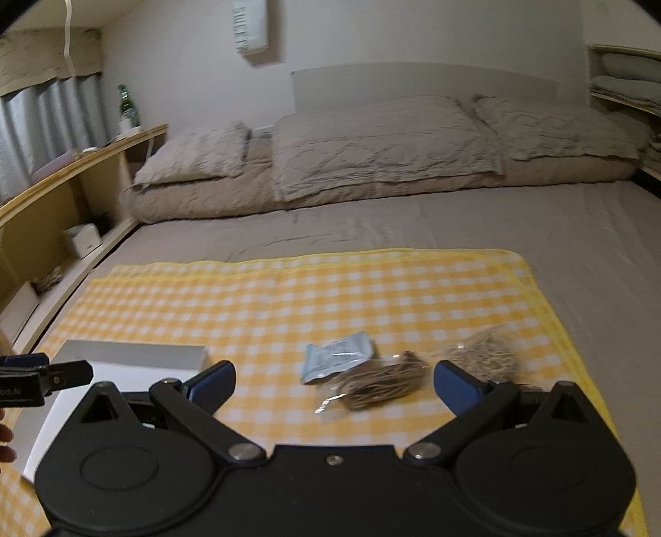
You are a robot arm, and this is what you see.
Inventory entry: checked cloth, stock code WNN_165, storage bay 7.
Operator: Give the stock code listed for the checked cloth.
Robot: WNN_165
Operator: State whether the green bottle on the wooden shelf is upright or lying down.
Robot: Upright
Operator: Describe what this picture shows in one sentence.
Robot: A black gripper with blue-padded tips reaches over a bed partly covered by a yellow and white checked cloth, with a few small packets and an open white box on it, and pillows and shelves behind.
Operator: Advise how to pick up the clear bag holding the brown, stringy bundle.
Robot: Grip it gently around the middle so the bundle isn't crushed and the thin plastic doesn't tear.
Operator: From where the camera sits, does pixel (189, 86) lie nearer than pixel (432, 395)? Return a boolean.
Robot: false
